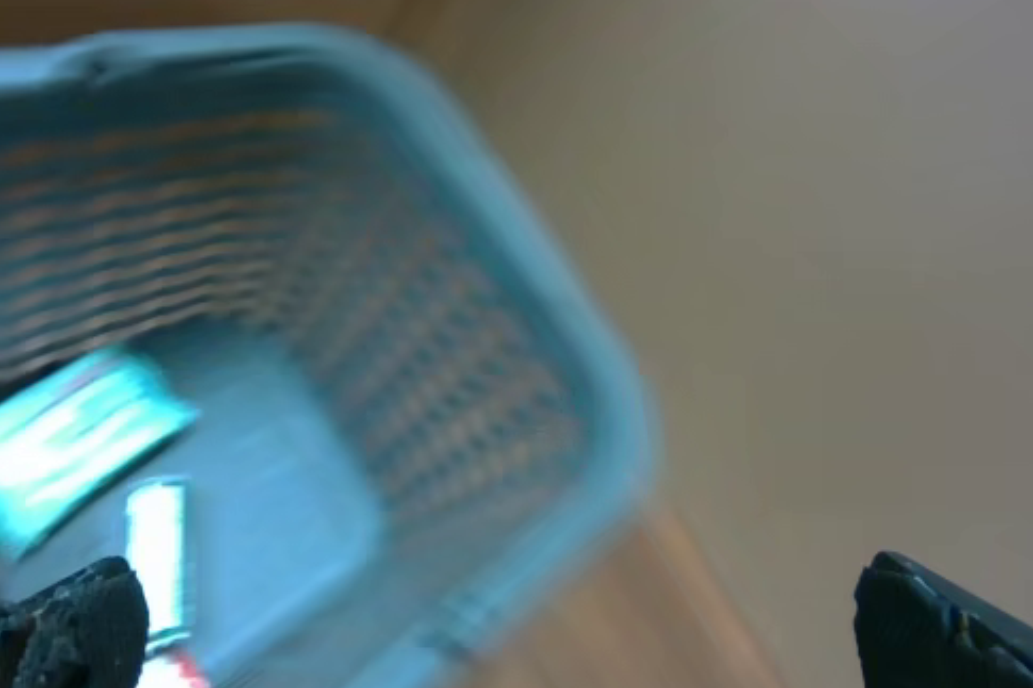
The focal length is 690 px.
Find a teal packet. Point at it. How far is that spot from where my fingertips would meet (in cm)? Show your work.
Where the fingertips would meet: pixel (497, 595), depth: about 9.5 cm
Teal packet: pixel (37, 454), depth: about 40.4 cm
Ahead = object depth - fingertip depth = 40.4 - 9.5 = 30.9 cm
Right of the fingertips: about -27.5 cm
Down from the fingertips: about 2.8 cm
Total distance = sqrt(ahead^2 + right^2 + down^2) = sqrt(30.9^2 + (-27.5)^2 + 2.8^2) = 41.5 cm
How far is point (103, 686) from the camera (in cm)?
8.4
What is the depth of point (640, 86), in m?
0.612
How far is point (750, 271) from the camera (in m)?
0.591
